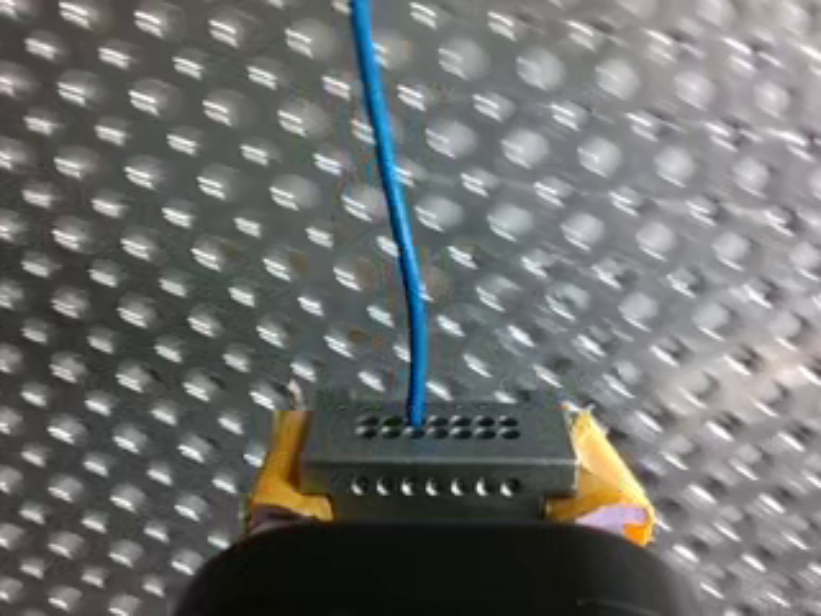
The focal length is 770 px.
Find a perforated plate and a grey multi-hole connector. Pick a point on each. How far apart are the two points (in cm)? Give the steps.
Perforated plate: at (686, 180), depth ≈ 20.3 cm
Grey multi-hole connector: at (473, 468), depth ≈ 11.2 cm
Difference across the image ≈ 8.5 cm
Depth difference = 20.3 - 11.2 = 9.1 cm
Total distance = sqrt(difference across the image^2 + depth difference^2) = sqrt(8.5^2 + 9.1^2) = 12.5 cm
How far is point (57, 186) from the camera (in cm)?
21.4
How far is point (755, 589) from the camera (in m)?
0.233
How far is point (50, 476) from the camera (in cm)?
23.9
